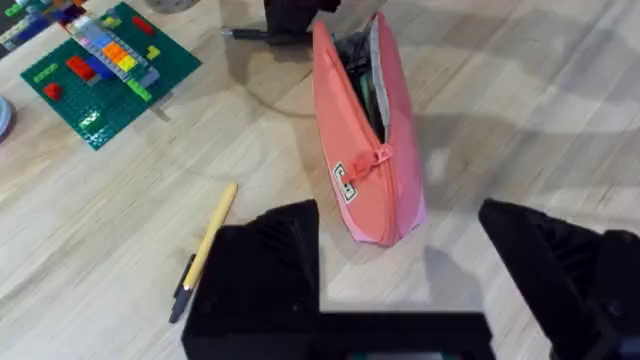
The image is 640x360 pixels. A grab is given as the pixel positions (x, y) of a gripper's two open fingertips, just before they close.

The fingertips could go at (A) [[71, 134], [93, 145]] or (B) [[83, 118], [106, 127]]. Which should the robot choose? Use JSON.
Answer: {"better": "B", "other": "misses"}

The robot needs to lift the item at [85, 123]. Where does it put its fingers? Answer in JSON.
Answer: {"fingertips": [[76, 113], [111, 132]]}

